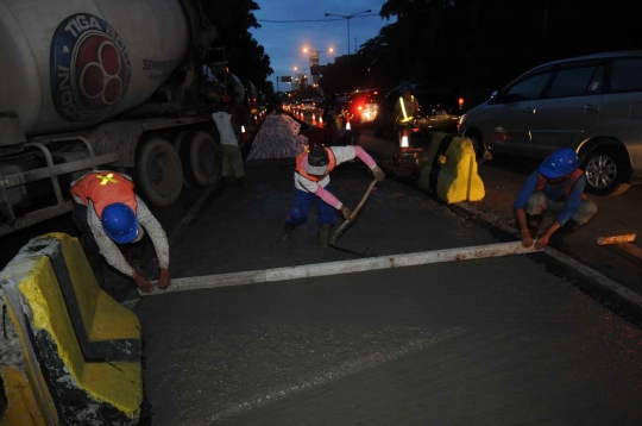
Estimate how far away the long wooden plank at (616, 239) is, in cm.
402.7
